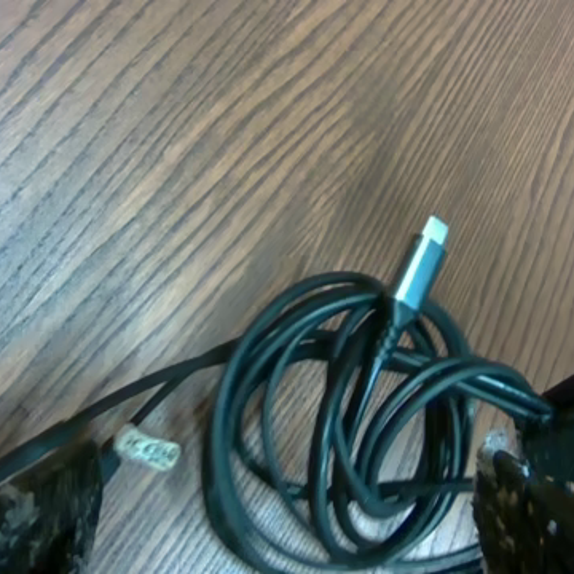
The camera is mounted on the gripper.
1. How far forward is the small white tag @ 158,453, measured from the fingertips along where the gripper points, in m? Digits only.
0.075
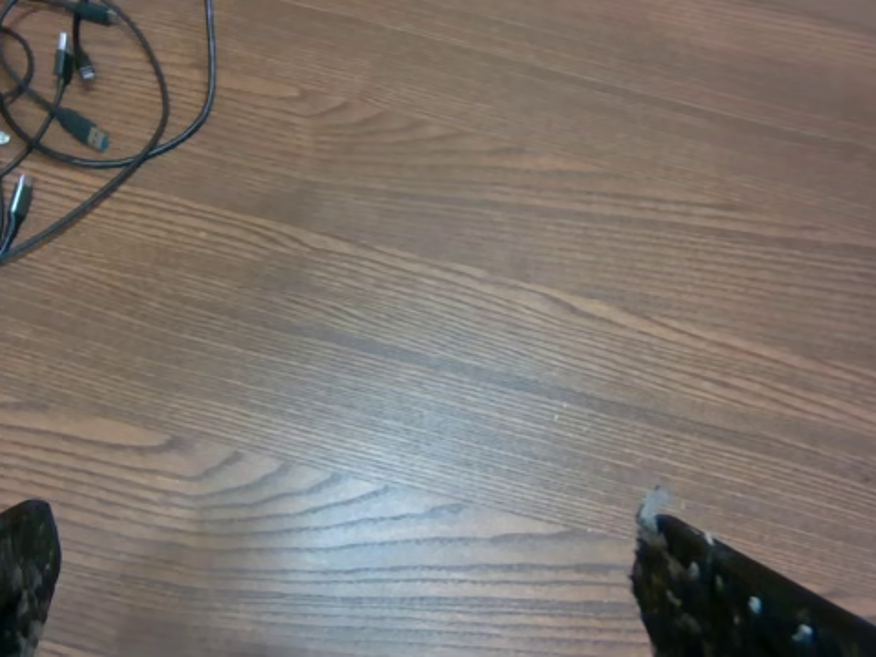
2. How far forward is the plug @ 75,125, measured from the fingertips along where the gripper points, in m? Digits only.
0.371
